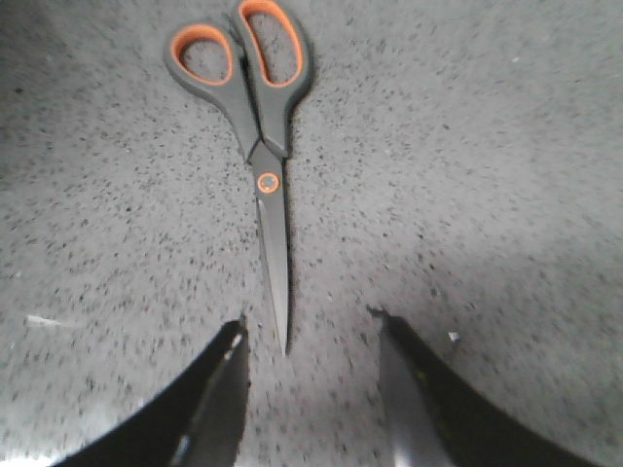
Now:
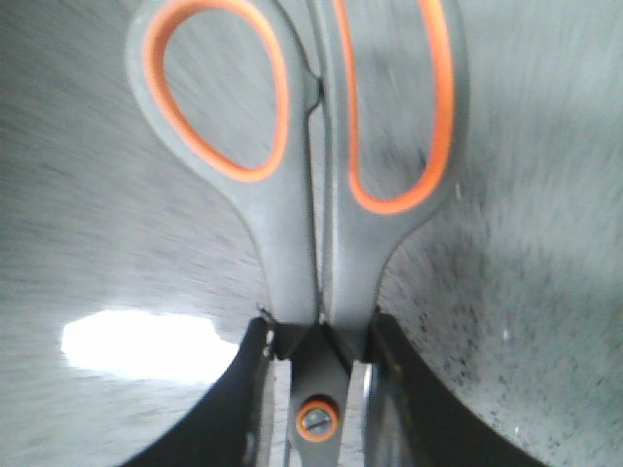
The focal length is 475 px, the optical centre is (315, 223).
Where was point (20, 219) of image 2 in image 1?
out of view
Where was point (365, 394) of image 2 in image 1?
on the gripper
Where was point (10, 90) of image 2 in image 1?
out of view
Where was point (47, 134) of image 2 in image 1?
[19, 76]
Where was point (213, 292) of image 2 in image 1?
[157, 169]
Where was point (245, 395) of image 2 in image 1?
on the gripper
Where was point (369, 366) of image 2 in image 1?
on the gripper
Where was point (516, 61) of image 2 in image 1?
out of view
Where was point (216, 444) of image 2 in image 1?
on the gripper
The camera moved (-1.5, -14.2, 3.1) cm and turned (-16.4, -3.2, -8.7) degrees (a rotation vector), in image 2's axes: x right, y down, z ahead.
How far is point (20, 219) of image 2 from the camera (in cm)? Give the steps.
Same point in image 1: out of view, so can't triangulate
Depth by eye ≈ 21.0 cm
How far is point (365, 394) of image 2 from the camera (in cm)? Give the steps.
Same point in image 1: it moves with the camera, so can't triangulate
Depth by eye ≈ 10.5 cm
